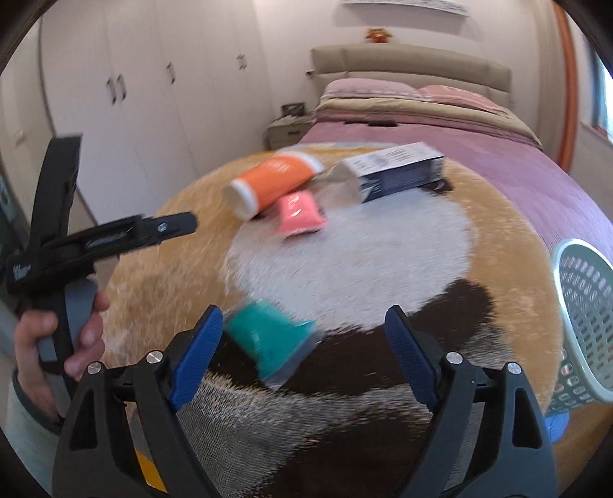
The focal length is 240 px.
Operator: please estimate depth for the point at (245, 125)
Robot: In this image, the depth of the point at (245, 125) is roughly 1.689 metres.
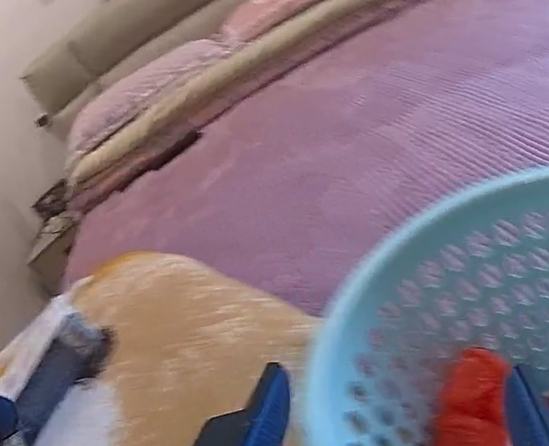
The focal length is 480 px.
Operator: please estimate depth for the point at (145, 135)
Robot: In this image, the depth of the point at (145, 135) is roughly 1.545 metres.
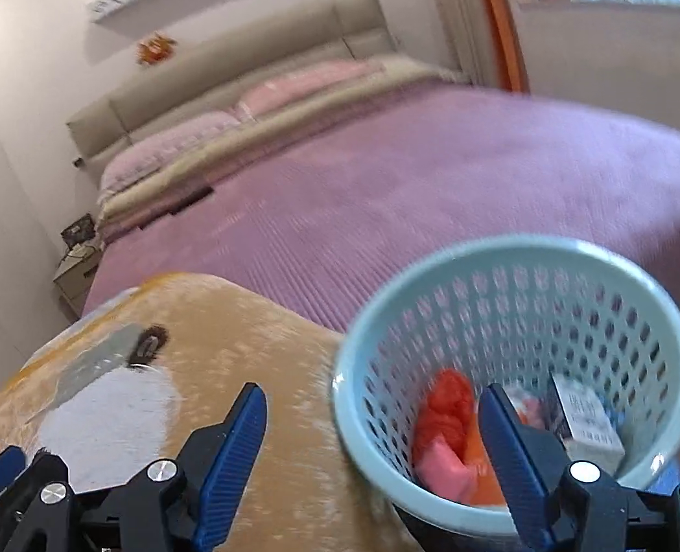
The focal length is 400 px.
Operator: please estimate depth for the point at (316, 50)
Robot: In this image, the depth of the point at (316, 50) is roughly 1.991 metres.
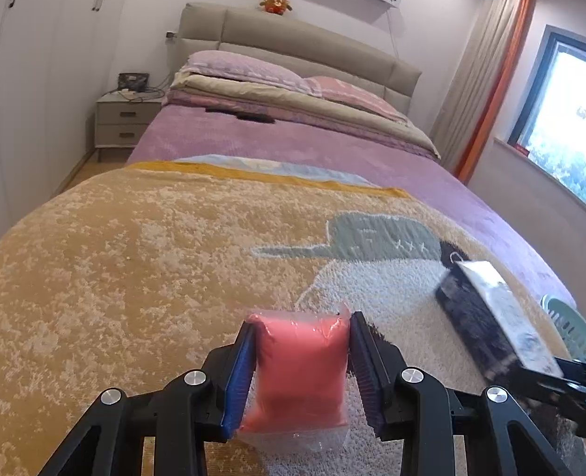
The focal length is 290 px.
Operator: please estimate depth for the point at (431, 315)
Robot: In this image, the depth of the point at (431, 315) is roughly 0.203 metres.
